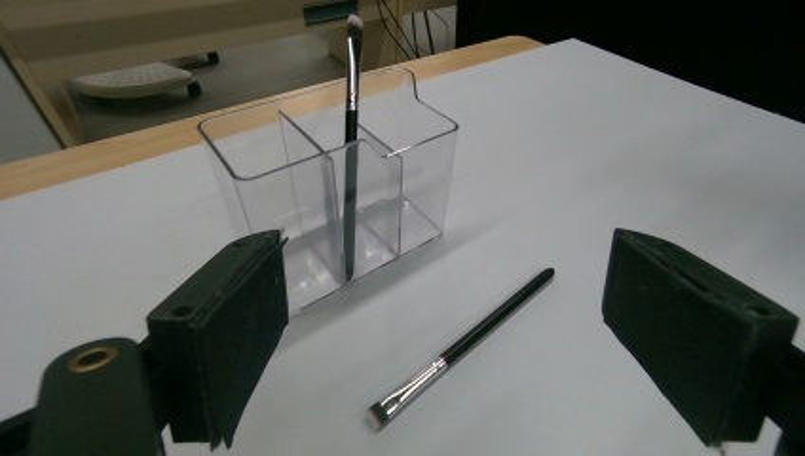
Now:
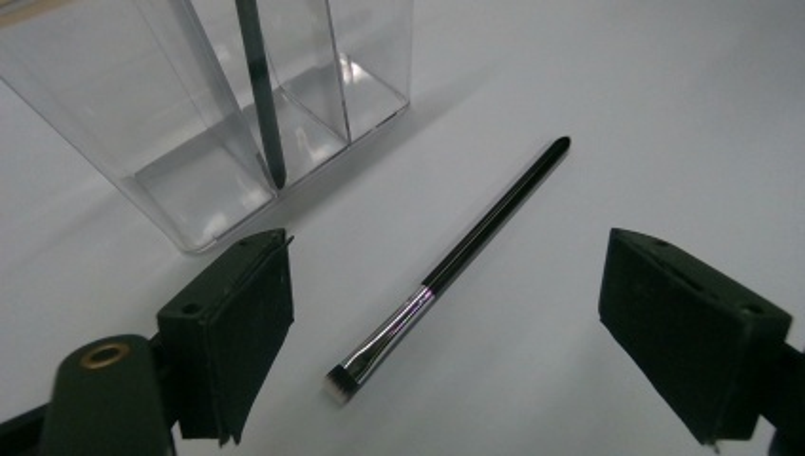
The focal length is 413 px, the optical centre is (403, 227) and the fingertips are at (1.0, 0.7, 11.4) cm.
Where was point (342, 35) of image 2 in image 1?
[404, 179]
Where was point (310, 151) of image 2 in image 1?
[370, 257]
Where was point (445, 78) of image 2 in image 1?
[469, 218]
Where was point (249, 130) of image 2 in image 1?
[337, 236]
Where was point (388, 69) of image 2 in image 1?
[430, 208]
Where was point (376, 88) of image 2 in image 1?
[420, 220]
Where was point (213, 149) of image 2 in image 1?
[304, 248]
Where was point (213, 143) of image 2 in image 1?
[305, 244]
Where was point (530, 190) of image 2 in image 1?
[523, 302]
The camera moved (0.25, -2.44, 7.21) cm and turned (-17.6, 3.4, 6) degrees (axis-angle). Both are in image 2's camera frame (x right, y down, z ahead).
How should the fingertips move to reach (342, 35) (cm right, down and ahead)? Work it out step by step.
Match in image 1: (404, 179)
Lens distortion: small
With the camera's turn undone = (404, 179) rotated by (17.6, -3.4, -6) degrees = (366, 43)
Disparity in x = 366 − 342 = 24 px
Pixels from centre = 366 − 403 = -37 px
Depth = (focal length × move right − pixels from centre × move ahead) / disparity = (413 × 0.25 − (-37) × 7.21) / 24 = (103.25 − (-266.77)) / 24 = 370.02 / 24 = 15.4 cm
Right of the camera = (x − centre x) × depth / focal length = (342 − 403) × 15.4 / 413 = -2.3 cm
Down from the camera = (y − centre y) × depth / focal length = (35 − 227) × 15.4 / 413 = -7.2 cm
From the fingertips = (right, down, depth) − fingertips = (-2.3, -7.2, 15.4) − (1.0, 0.7, 11.4) = (-3.3, -7.9, 4.0) cm
If I closed now, would that point be between the fingertips? no
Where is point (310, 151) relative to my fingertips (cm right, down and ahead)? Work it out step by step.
Match in image 1: (370, 257)
Lens distortion: small
With the camera's turn undone = (370, 257) rotated by (17.6, -3.4, -6) degrees = (341, 133)
Disparity in x = 341 − 310 = 31 px
Pixels from centre = 341 − 403 = -62 px
Depth = (focal length × move right − pixels from centre × move ahead) / disparity = (413 × 0.25 − (-62) × 7.21) / 31 = (103.25 − (-447.02)) / 31 = 550.27 / 31 = 17.8 cm
Right of the camera = (x − centre x) × depth / focal length = (310 − 403) × 17.8 / 413 = -4.0 cm
Down from the camera = (y − centre y) × depth / focal length = (151 − 227) × 17.8 / 413 = -3.3 cm
From the fingertips = (right, down, depth) − fingertips = (-4.0, -3.3, 17.8) − (1.0, 0.7, 11.4) = (-5.0, -4.0, 6.4) cm
If I closed now, would that point be between the fingertips? no
